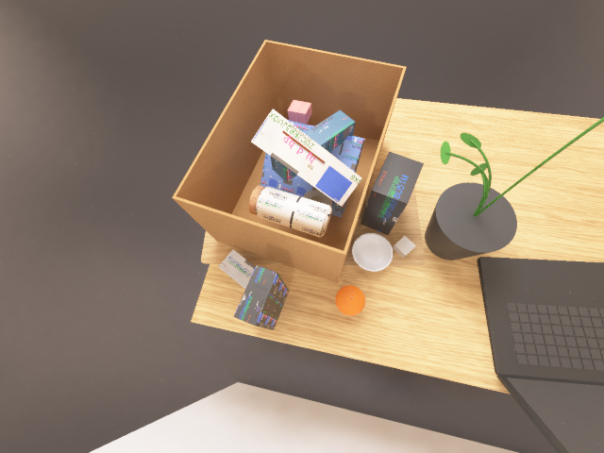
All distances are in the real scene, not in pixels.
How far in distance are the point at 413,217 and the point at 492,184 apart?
21.3 centimetres

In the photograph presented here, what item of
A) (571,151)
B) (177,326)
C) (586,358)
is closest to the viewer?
(586,358)

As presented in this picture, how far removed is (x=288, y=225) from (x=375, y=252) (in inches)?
8.80

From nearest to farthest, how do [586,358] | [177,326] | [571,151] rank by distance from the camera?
[586,358], [571,151], [177,326]

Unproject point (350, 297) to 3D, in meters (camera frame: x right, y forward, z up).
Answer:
(0.095, 0.555, -0.139)

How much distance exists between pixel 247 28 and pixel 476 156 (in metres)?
1.83

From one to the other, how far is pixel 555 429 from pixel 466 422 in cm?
75.1

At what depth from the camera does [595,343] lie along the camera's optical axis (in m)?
0.54

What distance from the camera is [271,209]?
528 mm

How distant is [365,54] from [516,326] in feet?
5.64

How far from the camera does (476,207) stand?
0.53 m

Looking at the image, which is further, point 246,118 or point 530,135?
point 530,135

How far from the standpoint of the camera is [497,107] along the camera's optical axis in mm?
1526

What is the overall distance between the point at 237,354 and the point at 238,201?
0.73m

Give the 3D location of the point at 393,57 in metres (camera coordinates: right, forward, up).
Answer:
(0.549, 1.716, 1.020)

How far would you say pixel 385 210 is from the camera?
563 millimetres

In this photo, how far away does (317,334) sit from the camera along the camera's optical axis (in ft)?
1.92

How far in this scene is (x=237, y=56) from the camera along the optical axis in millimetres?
1807

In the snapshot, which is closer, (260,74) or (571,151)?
(260,74)

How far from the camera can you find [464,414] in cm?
102.2

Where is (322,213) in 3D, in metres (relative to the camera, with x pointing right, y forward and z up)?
(0.037, 0.515, 0.023)

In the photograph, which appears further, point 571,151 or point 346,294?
point 571,151

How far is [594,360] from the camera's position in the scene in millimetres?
527
